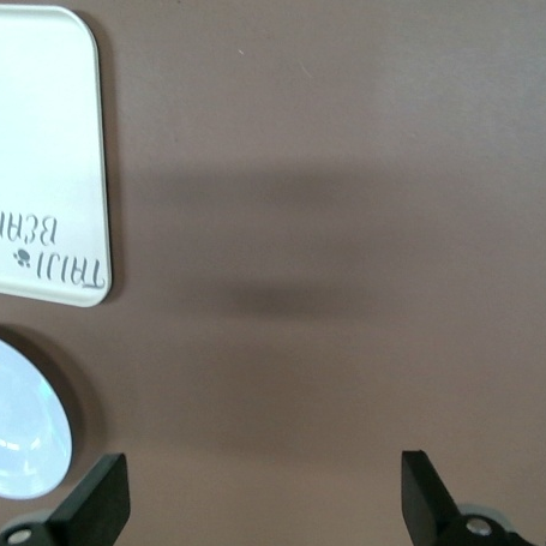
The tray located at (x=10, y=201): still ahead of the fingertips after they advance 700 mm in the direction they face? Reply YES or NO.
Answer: NO
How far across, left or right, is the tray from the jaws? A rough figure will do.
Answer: Looks like 271 mm to the left.
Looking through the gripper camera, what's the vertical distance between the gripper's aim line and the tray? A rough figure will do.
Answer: Jog 113 mm up.
